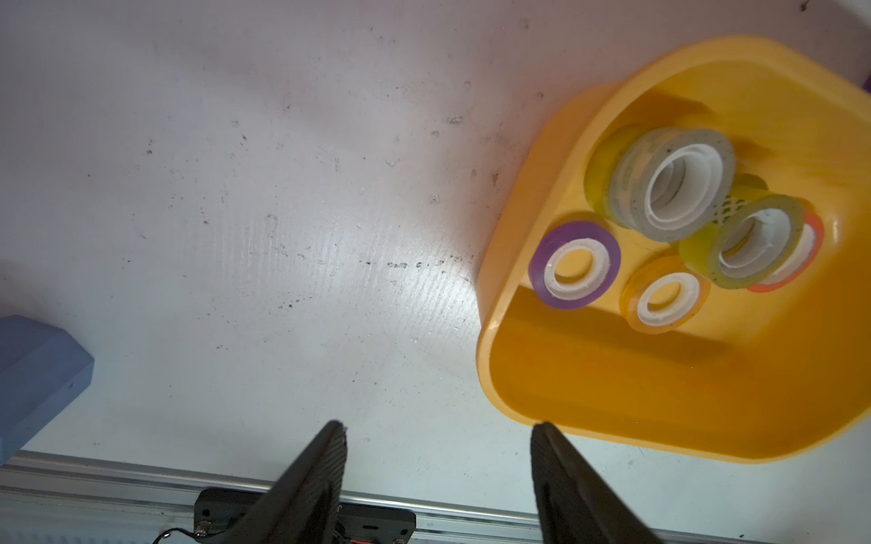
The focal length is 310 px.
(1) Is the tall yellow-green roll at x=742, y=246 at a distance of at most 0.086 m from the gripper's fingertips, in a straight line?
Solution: No.
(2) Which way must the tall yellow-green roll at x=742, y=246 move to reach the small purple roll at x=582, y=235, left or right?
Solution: Left.
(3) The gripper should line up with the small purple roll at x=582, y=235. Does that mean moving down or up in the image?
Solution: Up.
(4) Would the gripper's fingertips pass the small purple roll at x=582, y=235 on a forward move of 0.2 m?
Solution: Yes.
